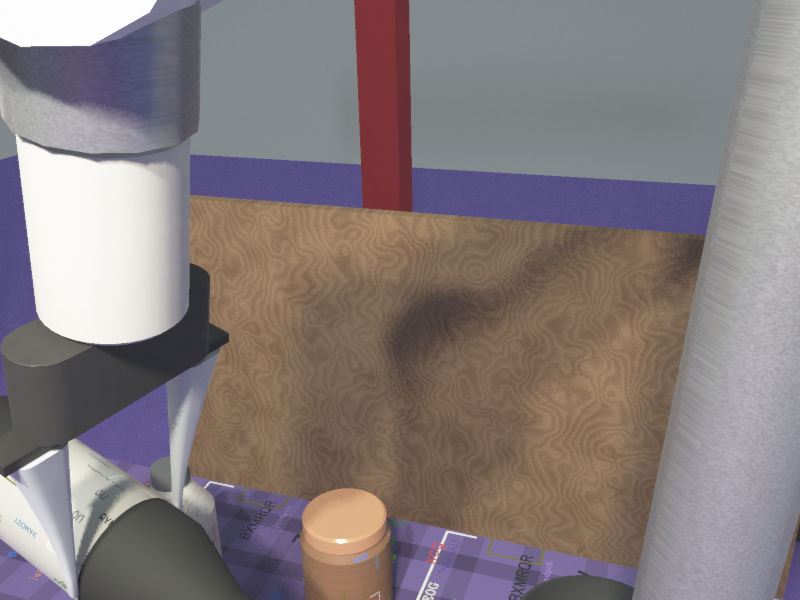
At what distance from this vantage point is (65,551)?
0.337m

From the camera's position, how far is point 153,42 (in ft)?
0.762

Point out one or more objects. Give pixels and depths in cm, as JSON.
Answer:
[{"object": "jar", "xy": [346, 547], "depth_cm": 58.4}]

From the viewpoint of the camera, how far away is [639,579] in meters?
0.396

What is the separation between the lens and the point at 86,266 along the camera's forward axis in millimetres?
266

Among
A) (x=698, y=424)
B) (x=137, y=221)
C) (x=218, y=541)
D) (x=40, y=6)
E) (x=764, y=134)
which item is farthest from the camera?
(x=218, y=541)

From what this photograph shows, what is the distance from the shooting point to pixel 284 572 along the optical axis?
0.689 m

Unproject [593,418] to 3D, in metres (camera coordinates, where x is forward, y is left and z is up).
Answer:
(1.039, -0.259, -0.158)

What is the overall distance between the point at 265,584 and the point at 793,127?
1.854 feet

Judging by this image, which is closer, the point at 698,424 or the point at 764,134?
the point at 764,134

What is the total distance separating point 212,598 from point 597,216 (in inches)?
157.01

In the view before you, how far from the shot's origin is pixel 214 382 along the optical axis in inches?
48.72

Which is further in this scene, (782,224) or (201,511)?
(201,511)

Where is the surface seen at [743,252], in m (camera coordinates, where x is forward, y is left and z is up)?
(0.303, -0.134, 0.019)

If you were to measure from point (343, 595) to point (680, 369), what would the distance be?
14.08 inches

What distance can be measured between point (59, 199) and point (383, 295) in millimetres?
827

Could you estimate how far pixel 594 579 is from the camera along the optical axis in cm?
62.3

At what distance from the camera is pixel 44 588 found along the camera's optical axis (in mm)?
677
